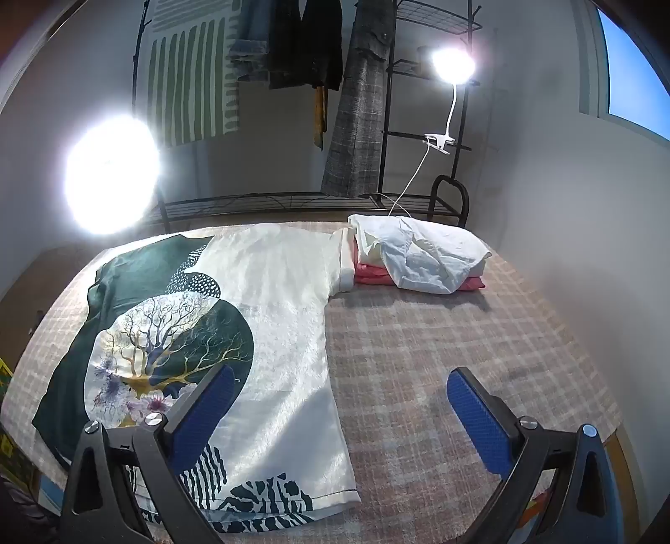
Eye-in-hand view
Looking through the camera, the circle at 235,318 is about 337 mm away.
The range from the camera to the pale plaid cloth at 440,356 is 311 mm.
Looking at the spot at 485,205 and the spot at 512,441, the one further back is the spot at 485,205.
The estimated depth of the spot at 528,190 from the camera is 920 mm.
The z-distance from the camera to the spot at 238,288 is 383 mm.
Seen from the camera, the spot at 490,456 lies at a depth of 63 mm.
